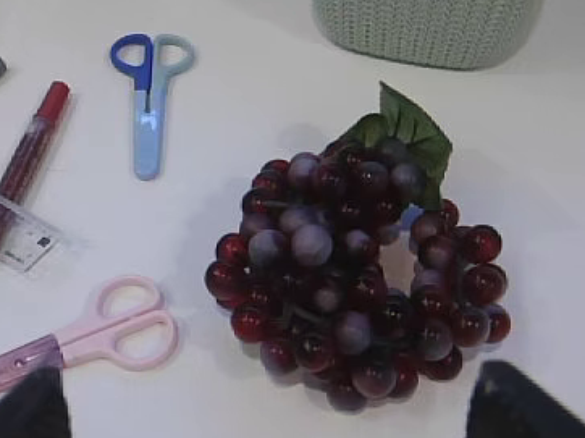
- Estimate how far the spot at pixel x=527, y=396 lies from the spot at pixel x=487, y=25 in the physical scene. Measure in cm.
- 40 cm
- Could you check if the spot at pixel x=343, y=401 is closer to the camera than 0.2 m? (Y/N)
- N
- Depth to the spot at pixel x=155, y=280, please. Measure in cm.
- 41 cm
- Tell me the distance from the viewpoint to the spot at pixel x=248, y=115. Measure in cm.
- 48 cm
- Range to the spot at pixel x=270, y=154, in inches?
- 18 in
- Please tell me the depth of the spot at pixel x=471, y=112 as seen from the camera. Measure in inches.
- 19 in
